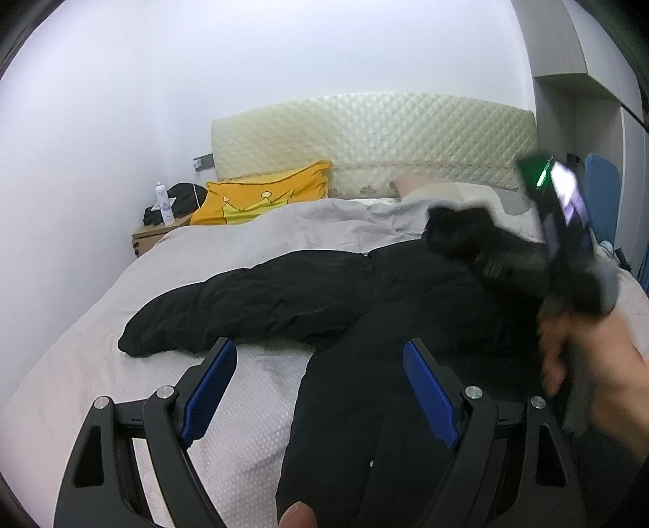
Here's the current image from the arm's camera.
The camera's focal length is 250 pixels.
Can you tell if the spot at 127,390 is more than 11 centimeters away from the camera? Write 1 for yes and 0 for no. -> 1
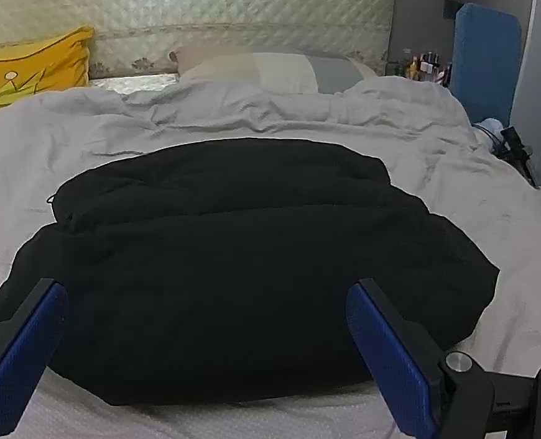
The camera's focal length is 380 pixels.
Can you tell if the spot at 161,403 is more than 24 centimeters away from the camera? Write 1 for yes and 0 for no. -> 1
